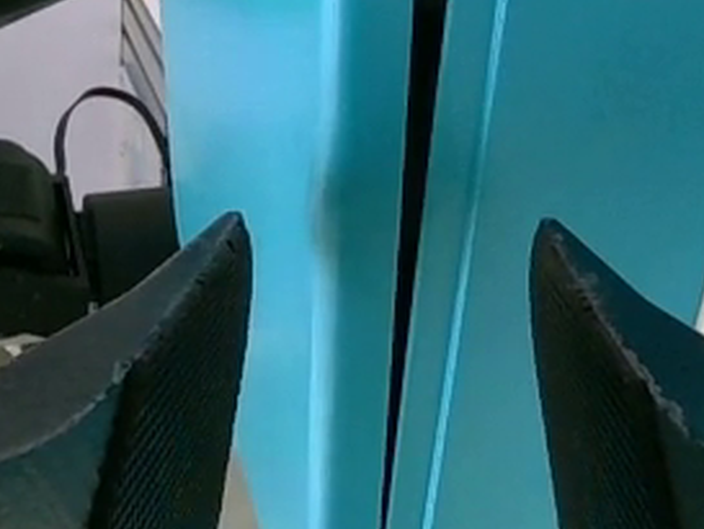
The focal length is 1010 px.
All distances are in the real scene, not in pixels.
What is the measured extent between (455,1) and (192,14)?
0.354 ft

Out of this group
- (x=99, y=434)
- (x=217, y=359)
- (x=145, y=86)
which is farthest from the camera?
(x=145, y=86)

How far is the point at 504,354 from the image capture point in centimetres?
17.0

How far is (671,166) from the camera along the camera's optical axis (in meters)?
0.164

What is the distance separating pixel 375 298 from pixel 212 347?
0.127ft

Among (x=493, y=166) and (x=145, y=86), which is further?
(x=145, y=86)

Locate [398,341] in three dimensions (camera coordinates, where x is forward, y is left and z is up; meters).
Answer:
(0.167, -0.008, -0.012)

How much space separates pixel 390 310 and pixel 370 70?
40 millimetres

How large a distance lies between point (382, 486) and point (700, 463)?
118 mm

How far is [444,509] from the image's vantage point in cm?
18.6

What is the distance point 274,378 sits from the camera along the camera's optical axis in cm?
19.5

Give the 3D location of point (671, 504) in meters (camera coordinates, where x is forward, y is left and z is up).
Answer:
(0.075, -0.023, -0.017)

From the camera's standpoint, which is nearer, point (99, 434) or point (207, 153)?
point (99, 434)

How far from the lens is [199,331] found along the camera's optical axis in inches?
4.60

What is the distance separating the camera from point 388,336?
16.3 cm

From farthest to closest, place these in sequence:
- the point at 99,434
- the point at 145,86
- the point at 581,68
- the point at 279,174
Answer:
the point at 145,86 > the point at 279,174 > the point at 581,68 > the point at 99,434

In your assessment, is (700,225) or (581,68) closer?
(581,68)

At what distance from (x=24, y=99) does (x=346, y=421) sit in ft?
2.238

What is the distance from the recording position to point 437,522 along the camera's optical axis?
7.37 inches

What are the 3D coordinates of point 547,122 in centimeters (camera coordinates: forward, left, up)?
(15.1, -3.0, 2.2)

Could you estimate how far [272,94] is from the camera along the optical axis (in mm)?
169

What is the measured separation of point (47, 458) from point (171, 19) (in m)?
0.203

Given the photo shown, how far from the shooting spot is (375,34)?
0.137 meters
